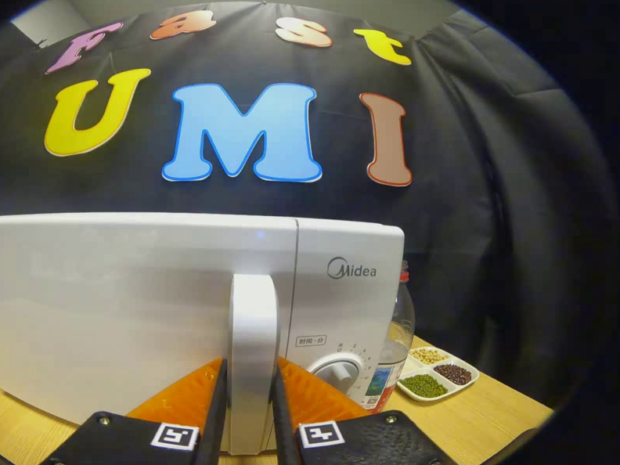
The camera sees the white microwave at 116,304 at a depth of 0.103 m.
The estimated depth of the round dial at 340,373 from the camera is 0.130 m.
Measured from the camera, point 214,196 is 0.483 m away.
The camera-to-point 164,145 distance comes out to 0.457 m.
